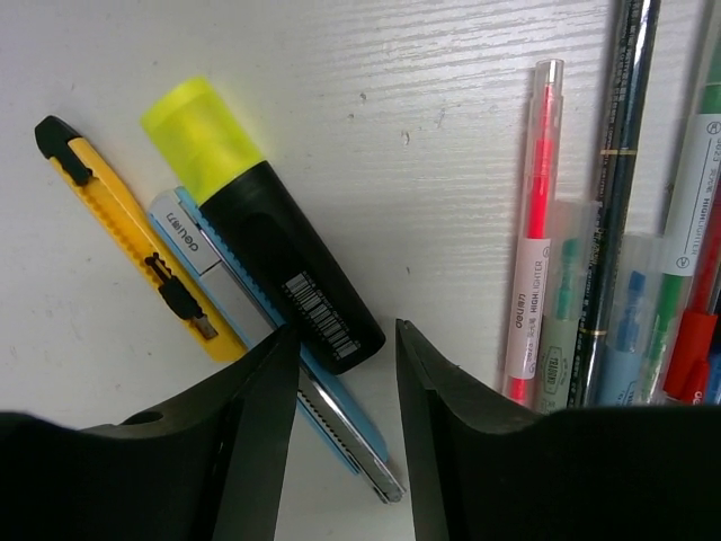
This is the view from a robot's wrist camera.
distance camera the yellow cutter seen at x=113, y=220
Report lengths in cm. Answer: The yellow cutter seen at x=113, y=220 sits about 15.6 cm away.
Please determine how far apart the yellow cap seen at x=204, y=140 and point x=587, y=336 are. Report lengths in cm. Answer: approx 13.9 cm
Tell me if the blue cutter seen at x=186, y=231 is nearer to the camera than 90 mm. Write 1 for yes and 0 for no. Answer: 0
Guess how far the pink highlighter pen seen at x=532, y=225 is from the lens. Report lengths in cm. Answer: Approximately 14.3 cm.
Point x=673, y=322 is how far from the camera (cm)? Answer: It's about 14.4 cm away.
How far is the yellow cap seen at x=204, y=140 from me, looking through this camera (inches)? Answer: Looks like 5.3 in.
